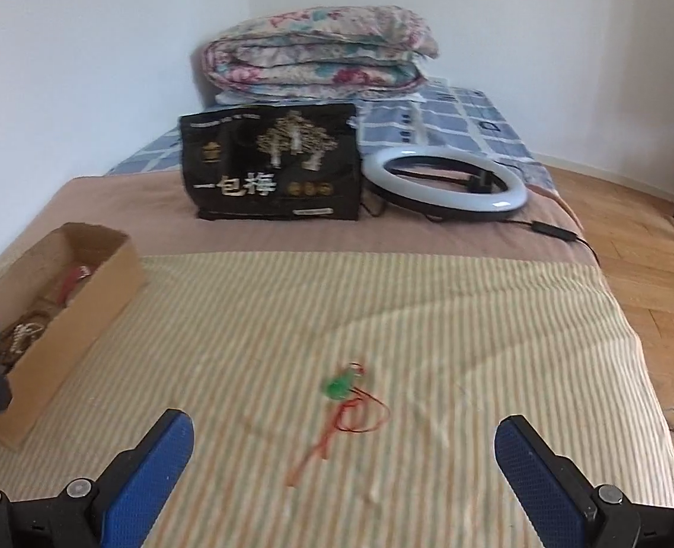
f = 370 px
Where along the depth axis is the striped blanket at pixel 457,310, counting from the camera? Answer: 12.9 inches
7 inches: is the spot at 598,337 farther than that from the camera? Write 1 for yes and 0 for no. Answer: 1
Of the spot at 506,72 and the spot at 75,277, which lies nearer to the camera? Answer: The spot at 75,277
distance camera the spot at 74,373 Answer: 11.0 inches
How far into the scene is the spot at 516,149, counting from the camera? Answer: 29.6 inches
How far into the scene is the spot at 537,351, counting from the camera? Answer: 11.1 inches
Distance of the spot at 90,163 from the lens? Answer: 28.1 inches
